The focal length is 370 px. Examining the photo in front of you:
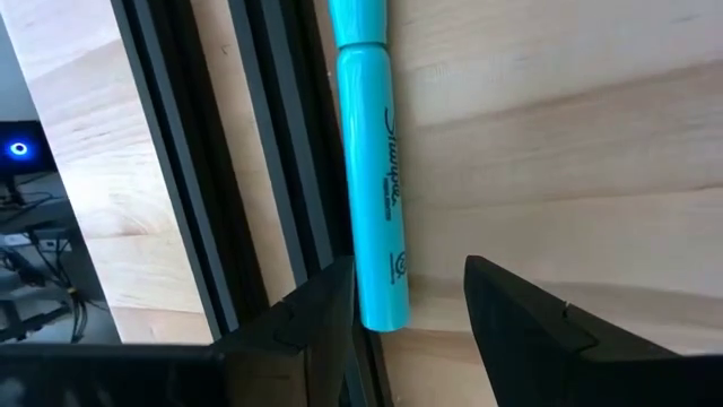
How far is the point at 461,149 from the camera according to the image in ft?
0.384

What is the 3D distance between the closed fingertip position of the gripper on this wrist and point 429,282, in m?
0.029

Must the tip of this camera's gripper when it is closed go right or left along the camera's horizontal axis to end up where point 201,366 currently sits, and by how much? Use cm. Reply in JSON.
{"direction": "left", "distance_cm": 2.7}

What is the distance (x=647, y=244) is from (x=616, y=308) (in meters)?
0.022

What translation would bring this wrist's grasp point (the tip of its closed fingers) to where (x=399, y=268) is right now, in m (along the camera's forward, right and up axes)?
(0.014, 0.002, -0.001)

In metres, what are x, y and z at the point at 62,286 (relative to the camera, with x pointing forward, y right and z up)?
(1.772, -1.477, -0.384)

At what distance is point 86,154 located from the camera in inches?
8.01

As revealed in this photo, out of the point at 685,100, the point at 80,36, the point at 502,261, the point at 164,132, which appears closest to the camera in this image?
the point at 685,100

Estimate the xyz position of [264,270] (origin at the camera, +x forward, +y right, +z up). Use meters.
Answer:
(0.169, -0.046, -0.029)

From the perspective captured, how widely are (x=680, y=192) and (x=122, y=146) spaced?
23.1 centimetres

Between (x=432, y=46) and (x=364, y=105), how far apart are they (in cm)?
2.8

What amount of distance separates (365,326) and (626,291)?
8.3 centimetres

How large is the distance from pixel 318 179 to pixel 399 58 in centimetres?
4.7

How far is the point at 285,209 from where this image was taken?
128mm

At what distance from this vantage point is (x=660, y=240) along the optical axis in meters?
0.102

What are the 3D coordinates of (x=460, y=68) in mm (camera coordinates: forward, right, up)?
(111, 29, 42)

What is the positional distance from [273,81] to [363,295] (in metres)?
0.078

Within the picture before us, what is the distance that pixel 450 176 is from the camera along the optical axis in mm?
121

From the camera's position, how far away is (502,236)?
11.9 cm

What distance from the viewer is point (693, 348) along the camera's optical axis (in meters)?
0.105

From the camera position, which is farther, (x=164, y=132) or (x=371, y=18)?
(x=164, y=132)

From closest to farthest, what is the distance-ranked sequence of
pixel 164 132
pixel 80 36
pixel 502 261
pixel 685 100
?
pixel 685 100, pixel 502 261, pixel 164 132, pixel 80 36

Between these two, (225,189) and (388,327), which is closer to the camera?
(388,327)

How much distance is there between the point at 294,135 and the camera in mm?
119

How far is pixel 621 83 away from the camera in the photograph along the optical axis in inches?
3.77

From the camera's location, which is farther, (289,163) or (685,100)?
(289,163)

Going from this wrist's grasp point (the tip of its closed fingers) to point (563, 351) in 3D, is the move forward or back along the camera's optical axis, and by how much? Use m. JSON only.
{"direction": "back", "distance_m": 0.050}
